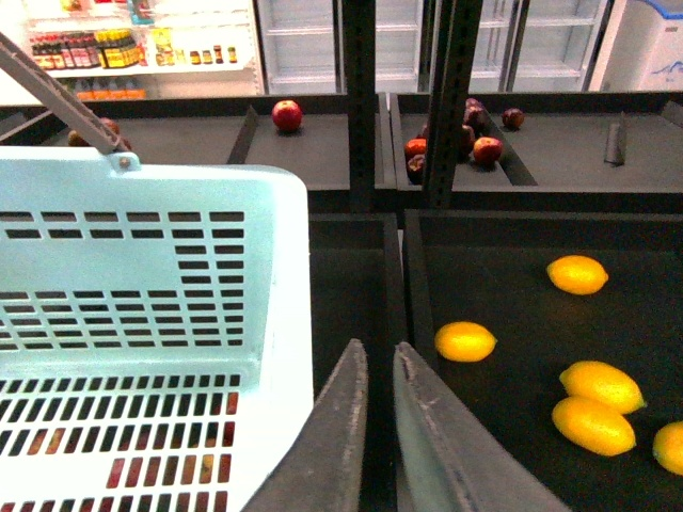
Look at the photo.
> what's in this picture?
A gripper's view of a store produce display, with a pale slotted plastic basket on the left, lemons and a few red fruits in black bins, and shelves of bottles and jars behind.
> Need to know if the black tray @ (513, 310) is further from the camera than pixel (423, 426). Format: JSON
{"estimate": true}
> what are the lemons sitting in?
The lemons are in a black bin to the right of the pale slotted basket.
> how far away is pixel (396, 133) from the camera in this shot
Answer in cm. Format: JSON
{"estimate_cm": 116.3}
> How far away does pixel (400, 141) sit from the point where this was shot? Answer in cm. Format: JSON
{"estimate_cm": 111.6}
